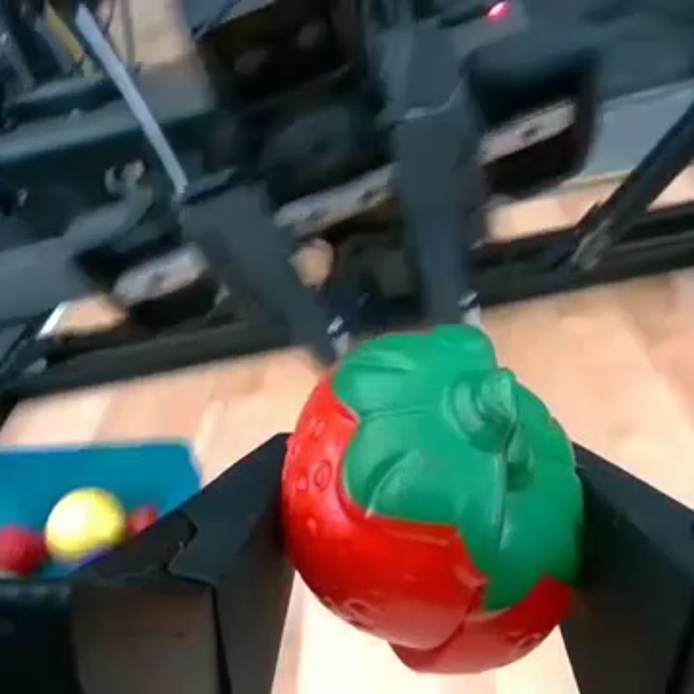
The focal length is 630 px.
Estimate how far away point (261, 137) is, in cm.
21.2
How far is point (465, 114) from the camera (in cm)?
19.6
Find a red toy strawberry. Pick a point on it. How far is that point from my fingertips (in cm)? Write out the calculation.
Where the fingertips would meet: at (420, 462), depth ~ 11.0 cm
Red toy strawberry: at (436, 492), depth ~ 7.2 cm
Forward = object depth - fingertip depth = 7.2 - 11.0 = -3.8 cm
Right of the fingertips ~ -0.2 cm
Down from the fingertips ~ -0.3 cm
Total distance = sqrt(forward**2 + right**2 + down**2) = sqrt((-3.8)**2 + (-0.2)**2 + (-0.3)**2) = 3.8 cm
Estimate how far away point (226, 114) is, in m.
0.209
